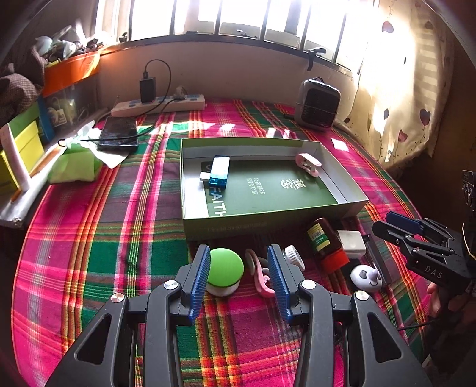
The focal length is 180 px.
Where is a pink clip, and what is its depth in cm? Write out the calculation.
Location: (305, 160)
Edges: (296, 154), (317, 169)
Apparent size = sqrt((317 - 296)^2 + (169 - 154)^2) = 26 px
True size ≈ 4.2 cm
Depth = focal length * true size / apparent size = 180 * 4.2 / 26 = 29.1 cm
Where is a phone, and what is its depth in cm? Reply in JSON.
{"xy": [118, 128], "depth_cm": 28.8}
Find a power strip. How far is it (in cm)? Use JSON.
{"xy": [134, 108], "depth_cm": 36.8}
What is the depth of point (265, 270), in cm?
15.5
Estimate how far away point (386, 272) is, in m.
0.16
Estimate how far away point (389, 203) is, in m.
0.28
